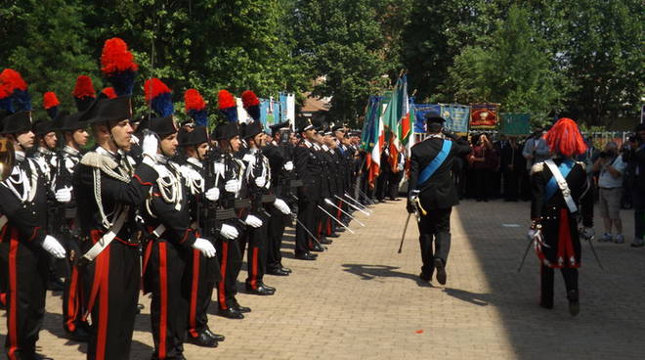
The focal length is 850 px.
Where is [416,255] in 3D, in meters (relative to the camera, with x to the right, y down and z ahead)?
(1.44, 1.16, 13.00)

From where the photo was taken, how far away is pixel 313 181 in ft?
42.3

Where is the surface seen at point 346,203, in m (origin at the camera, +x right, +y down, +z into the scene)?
(0.49, 0.49, 17.45)

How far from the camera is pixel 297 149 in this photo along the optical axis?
42.5 feet

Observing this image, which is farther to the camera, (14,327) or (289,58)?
(289,58)

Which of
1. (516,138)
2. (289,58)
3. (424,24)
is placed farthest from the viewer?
(424,24)

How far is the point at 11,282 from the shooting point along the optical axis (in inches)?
253

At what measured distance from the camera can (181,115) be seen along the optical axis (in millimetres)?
29438

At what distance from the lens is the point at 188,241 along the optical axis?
6195 mm

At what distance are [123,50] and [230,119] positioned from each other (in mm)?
3205

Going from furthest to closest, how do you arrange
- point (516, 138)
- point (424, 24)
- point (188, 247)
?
point (424, 24)
point (516, 138)
point (188, 247)

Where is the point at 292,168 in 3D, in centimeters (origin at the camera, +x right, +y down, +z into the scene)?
(-43, -16, 1222)

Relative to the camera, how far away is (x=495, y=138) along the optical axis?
27.2 m

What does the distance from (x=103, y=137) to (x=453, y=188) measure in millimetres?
5976

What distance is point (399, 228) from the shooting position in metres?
17.0

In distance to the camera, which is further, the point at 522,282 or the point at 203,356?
the point at 522,282

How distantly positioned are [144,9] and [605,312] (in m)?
23.4

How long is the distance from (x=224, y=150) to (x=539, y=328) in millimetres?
3486

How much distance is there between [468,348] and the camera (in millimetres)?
7348

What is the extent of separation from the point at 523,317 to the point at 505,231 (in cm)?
804

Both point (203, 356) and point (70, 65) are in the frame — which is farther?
point (70, 65)

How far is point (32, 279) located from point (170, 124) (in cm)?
158

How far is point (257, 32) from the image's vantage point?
31.3 meters
